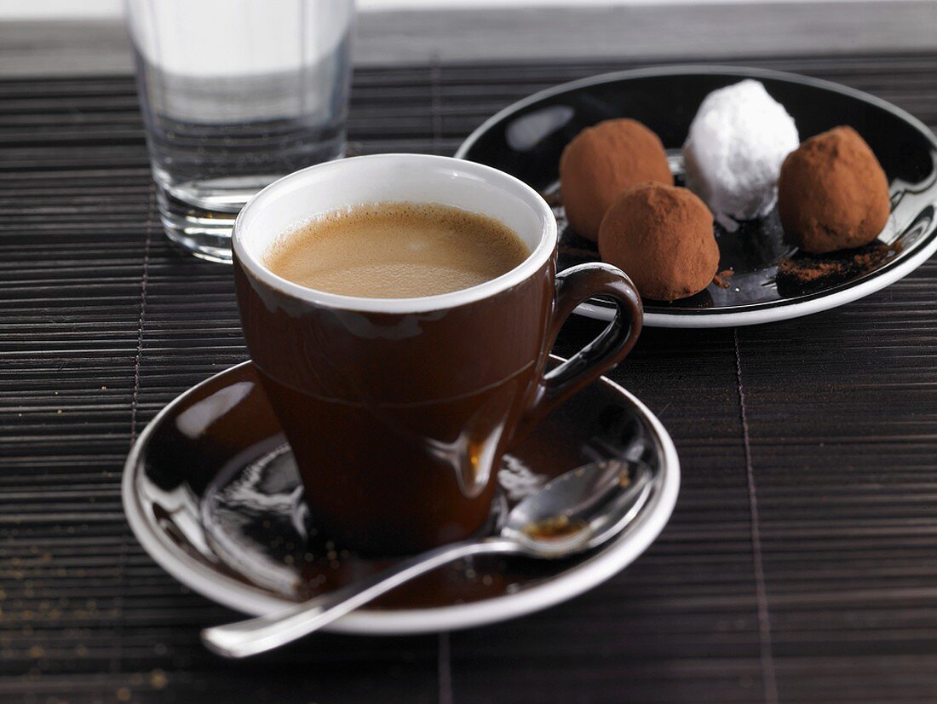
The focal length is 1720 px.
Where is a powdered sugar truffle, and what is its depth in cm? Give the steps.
Position in the image: (738, 151)
Endpoints: (728, 230), (749, 80)
Size in pixels = √((749 - 728)² + (230 - 80)²) = 151 px
Physical size ≈ 4.3 cm
Depth = focal length · physical size / size in pixels = 1720 · 4.3 / 151 = 49.0 cm
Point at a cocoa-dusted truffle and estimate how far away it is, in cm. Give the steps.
Position in the image: (832, 193)
Endpoints: (823, 252), (842, 127)
Size in pixels = √((842 - 823)² + (252 - 127)²) = 126 px
Physical size ≈ 3.5 cm
Depth = focal length · physical size / size in pixels = 1720 · 3.5 / 126 = 47.8 cm
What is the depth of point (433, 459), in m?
0.360
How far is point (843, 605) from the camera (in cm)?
36.3
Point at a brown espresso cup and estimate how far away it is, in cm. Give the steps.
Position in the image: (416, 357)
Endpoints: (365, 551), (464, 163)
Size in pixels = √((464 - 365)² + (551 - 163)²) = 400 px
Physical size ≈ 8.4 cm
Depth = focal length · physical size / size in pixels = 1720 · 8.4 / 400 = 36.1 cm
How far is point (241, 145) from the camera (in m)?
0.495
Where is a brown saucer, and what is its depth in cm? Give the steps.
Position in the image: (280, 553)
Endpoints: (127, 508), (670, 512)
Size in pixels = √((670 - 127)² + (512 - 508)²) = 543 px
Physical size ≈ 11.6 cm
Depth = focal length · physical size / size in pixels = 1720 · 11.6 / 543 = 36.7 cm
